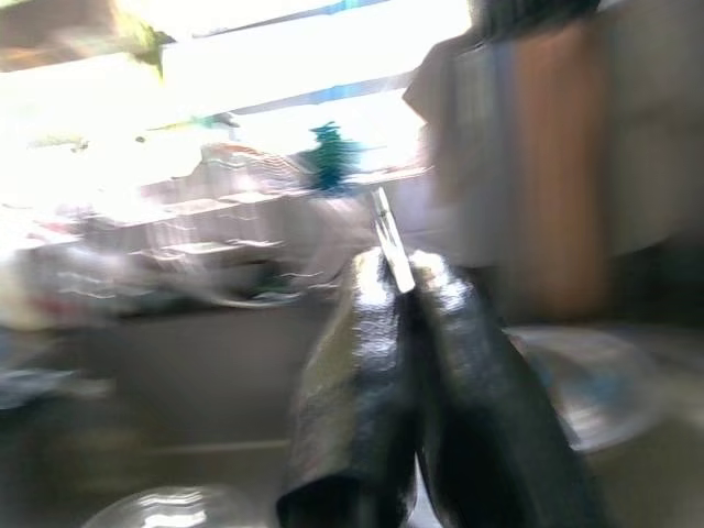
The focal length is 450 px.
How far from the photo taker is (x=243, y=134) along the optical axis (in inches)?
24.35

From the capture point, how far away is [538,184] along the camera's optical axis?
0.333m

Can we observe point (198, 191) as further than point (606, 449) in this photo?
Yes

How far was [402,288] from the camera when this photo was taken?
78 mm

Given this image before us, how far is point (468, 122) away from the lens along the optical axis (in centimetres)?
41.5

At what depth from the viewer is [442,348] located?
63 millimetres

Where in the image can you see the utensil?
(387, 237)

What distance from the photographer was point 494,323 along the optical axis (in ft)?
0.224

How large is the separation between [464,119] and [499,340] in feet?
1.270

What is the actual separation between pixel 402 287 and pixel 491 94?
1.232 feet

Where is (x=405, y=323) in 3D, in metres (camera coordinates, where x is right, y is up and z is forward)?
(0.008, -0.011, 0.071)

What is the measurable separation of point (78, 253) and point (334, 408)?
2.308 ft

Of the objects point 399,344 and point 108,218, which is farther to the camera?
point 108,218

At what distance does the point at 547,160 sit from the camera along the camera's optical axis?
1.065ft

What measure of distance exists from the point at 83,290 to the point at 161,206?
6.67 inches

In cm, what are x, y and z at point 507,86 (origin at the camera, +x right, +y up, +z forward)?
(11.6, 12.7, 32.9)

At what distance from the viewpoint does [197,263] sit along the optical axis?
62.4cm

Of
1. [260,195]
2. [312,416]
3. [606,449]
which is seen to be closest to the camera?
[312,416]
